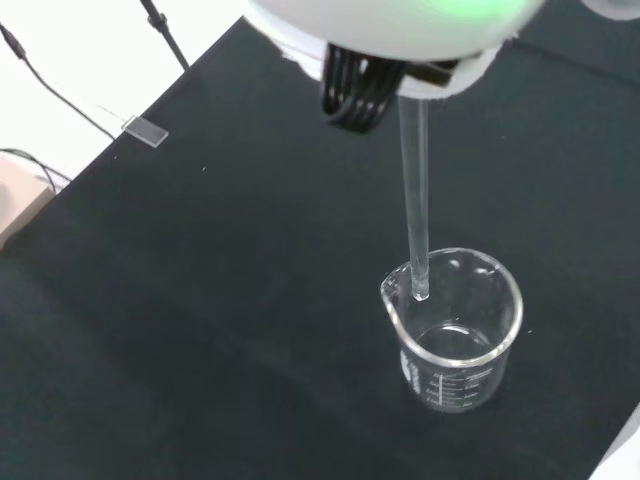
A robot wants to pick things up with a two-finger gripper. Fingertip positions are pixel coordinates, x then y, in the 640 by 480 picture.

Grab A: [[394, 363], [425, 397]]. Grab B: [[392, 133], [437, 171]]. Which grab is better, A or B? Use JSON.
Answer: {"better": "B", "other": "finger_hits_object"}

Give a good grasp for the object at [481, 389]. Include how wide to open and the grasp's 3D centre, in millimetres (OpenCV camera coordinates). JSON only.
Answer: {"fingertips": [[371, 159], [455, 161]], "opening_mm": 31, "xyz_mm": [33, -30, 227]}

